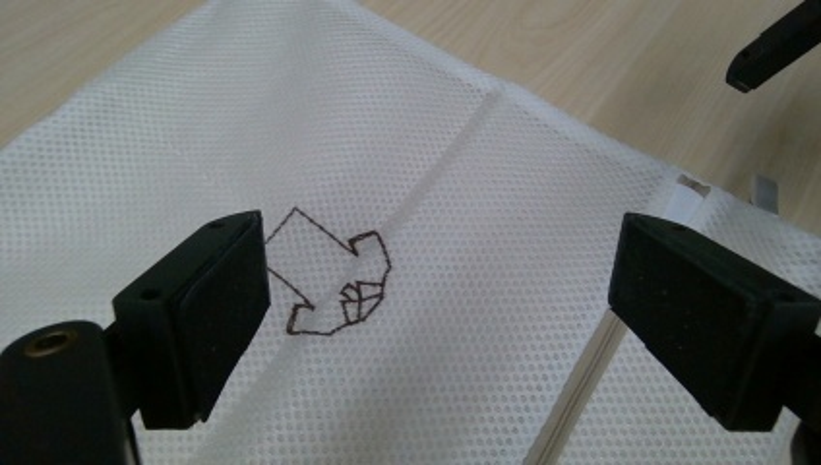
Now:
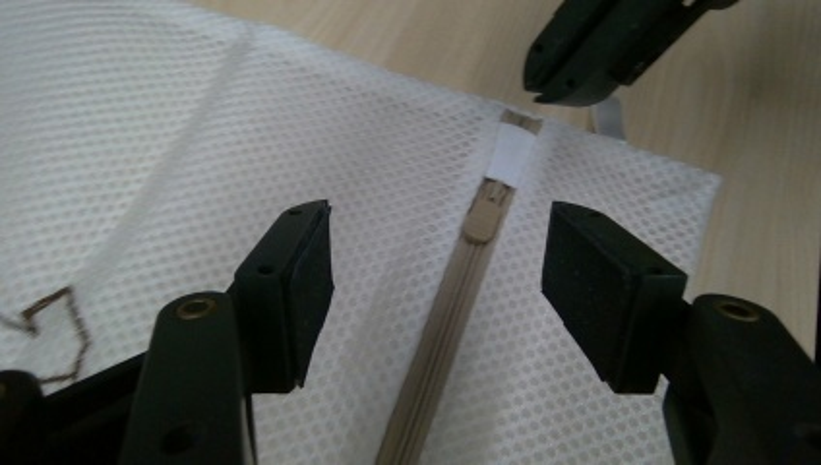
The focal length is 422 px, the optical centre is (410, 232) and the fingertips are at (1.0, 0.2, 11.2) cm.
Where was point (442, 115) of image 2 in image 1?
[632, 169]
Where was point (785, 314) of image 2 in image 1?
out of view
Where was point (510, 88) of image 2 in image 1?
[684, 158]
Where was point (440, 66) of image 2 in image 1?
[631, 132]
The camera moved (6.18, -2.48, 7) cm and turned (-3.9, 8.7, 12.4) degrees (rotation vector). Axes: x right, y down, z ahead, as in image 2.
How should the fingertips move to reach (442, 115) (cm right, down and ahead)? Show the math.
Same point in image 1: (632, 169)
Lens distortion: small
With the camera's turn undone = (632, 169) rotated by (3.9, -8.7, -12.4) degrees = (539, 107)
Shift in x = 539 − 442 = 97 px
Pixels from centre = 539 − 410 = 129 px
Depth = (focal length × move right − pixels from centre × move ahead) / shift = (422 × 6.18 − 129 × 7) / 97 = (2607.96 − 903) / 97 = 1704.96 / 97 = 17.6 cm
Right of the camera = (x − centre x) × depth / focal length = (442 − 410) × 17.6 / 422 = 1.3 cm
Down from the camera = (y − centre y) × depth / focal length = (115 − 232) × 17.6 / 422 = -4.9 cm
Offset = (right, down, depth) − fingertips = (1.3, -4.9, 17.6) − (1.0, 0.2, 11.2) = (0.3, -5.1, 6.4) cm
If I closed now, would that point be between the fingertips? no
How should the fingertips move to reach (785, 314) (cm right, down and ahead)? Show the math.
Same point in image 1: out of view, so can't triangulate
Depth by eye ≈ 15.8 cm
Right of the camera ≈ 14.2 cm
Down from the camera ≈ 3.1 cm
Offset = (right, down, depth) − fingertips = (14.2, 3.1, 15.8) − (1.0, 0.2, 11.2) = (13.2, 2.9, 4.6) cm
If I closed now, would that point be between the fingertips? no
